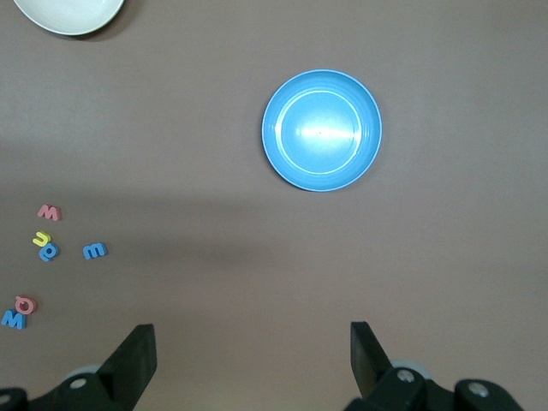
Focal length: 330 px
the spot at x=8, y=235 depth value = 0.599 m.
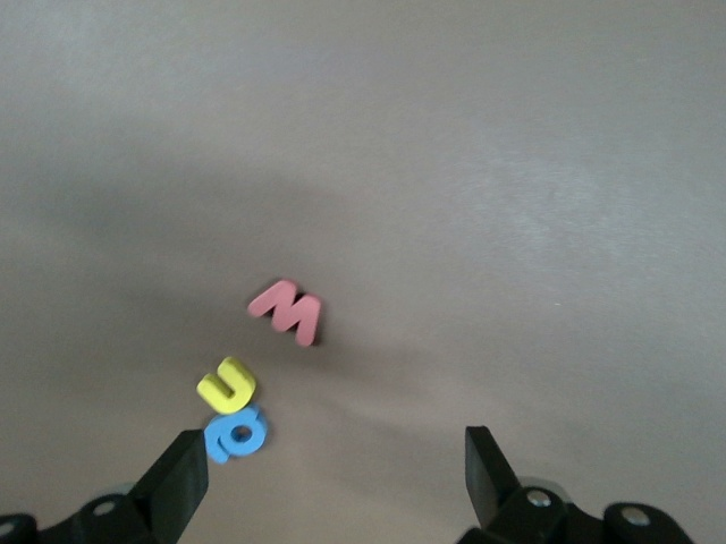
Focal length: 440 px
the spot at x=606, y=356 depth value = 0.227 m.
